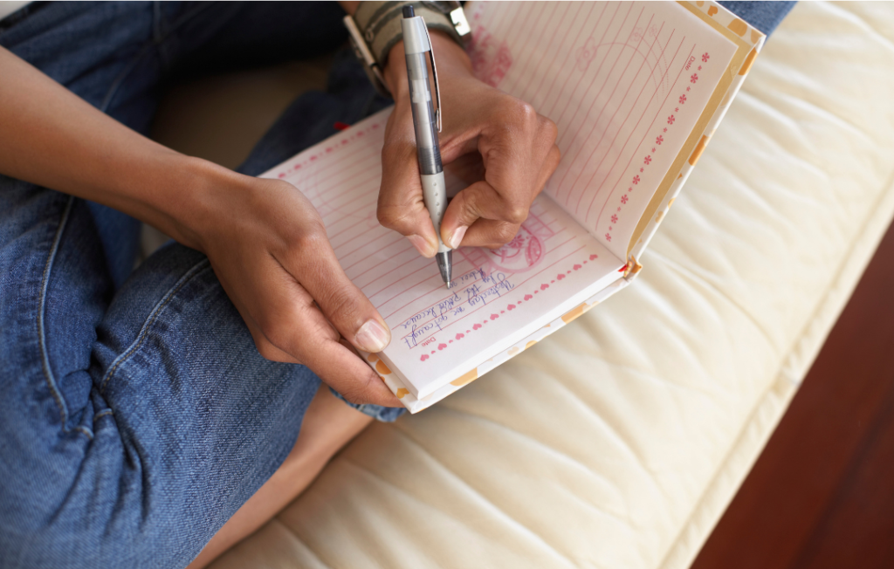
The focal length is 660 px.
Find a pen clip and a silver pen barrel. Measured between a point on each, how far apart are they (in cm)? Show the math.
Pen clip: pixel (435, 76), depth ~ 28.8 cm
Silver pen barrel: pixel (427, 129), depth ~ 28.8 cm
Offset in the image plane ~ 2.4 cm
Depth offset = 28.8 - 28.8 = 0.0 cm
Distance = sqrt(offset in the image plane**2 + depth offset**2) = sqrt(2.4**2 + 0.0**2) = 2.4 cm
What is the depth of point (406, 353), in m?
0.296
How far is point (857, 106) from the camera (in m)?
0.413
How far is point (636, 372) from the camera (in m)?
0.372
